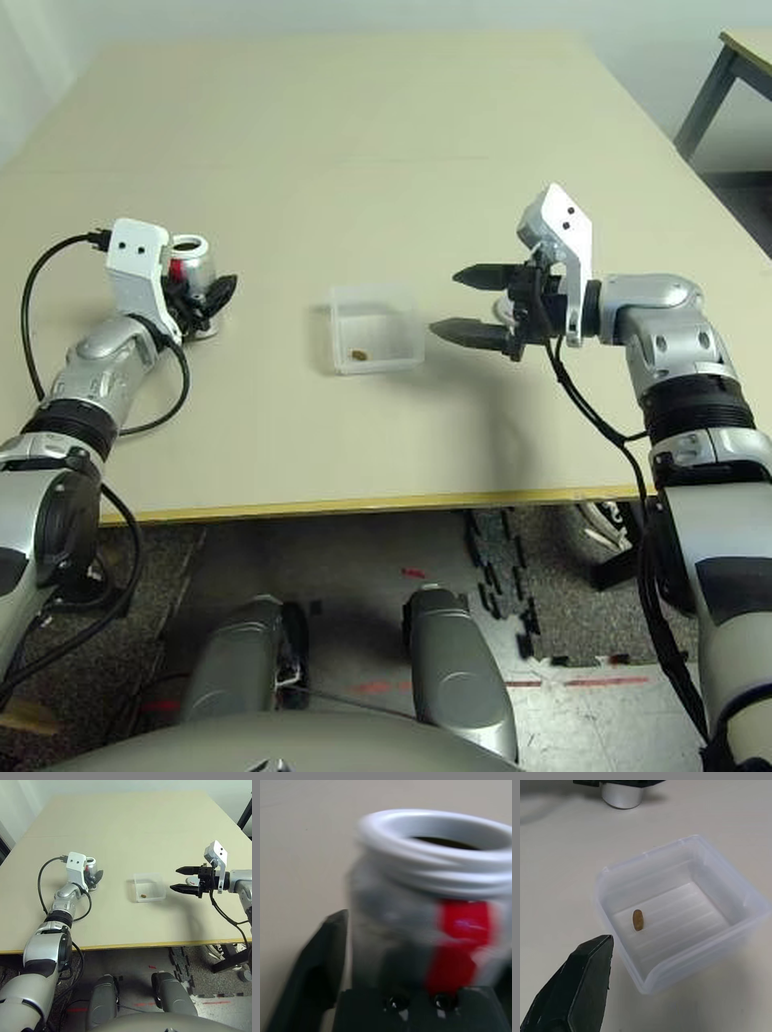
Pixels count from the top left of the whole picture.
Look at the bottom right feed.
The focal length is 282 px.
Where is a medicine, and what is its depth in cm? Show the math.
Position in the image: (638, 919)
Endpoints: (636, 909), (639, 930)
Size in pixels = √((639 − 636)² + (930 − 909)²) = 21 px
Actual size ≈ 1.8 cm
Depth = focal length × actual size / size in pixels = 282 × 1.8 / 21 = 24.2 cm
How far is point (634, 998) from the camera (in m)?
0.216
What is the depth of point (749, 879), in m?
0.291
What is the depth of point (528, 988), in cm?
22.4
